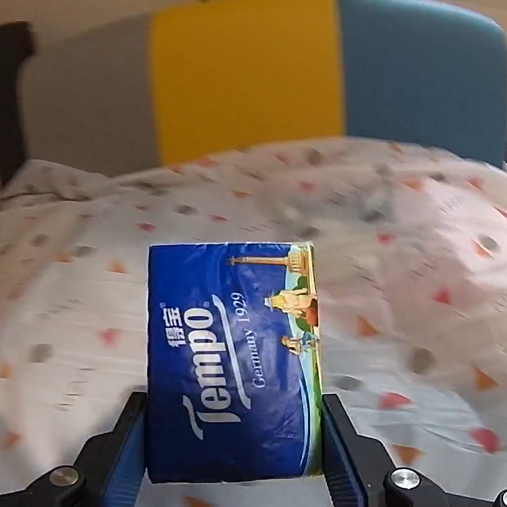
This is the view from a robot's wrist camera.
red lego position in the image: No red lego visible.
the blue tissue pack located at (x=232, y=356) maximum length: 70 mm.
